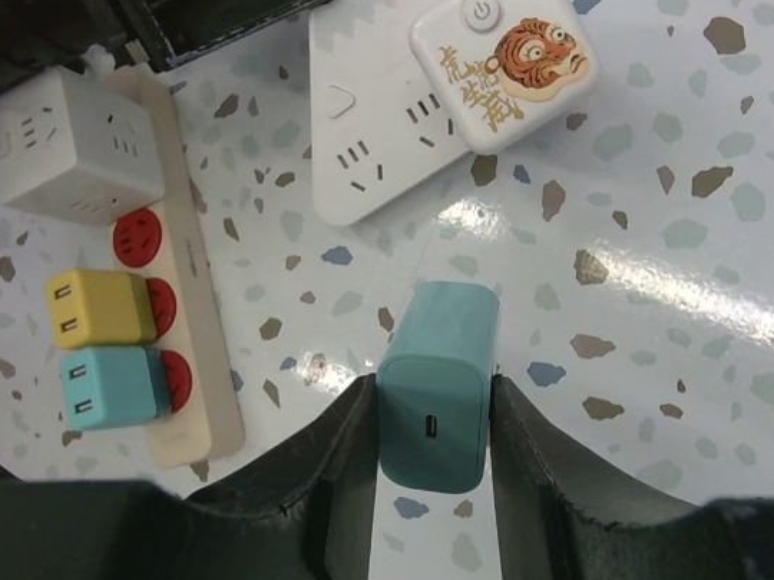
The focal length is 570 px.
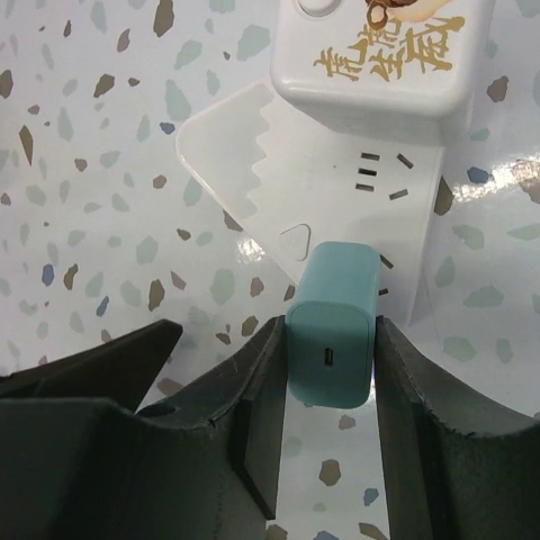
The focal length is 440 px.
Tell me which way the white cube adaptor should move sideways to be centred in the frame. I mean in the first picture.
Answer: right
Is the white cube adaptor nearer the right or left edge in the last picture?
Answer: right
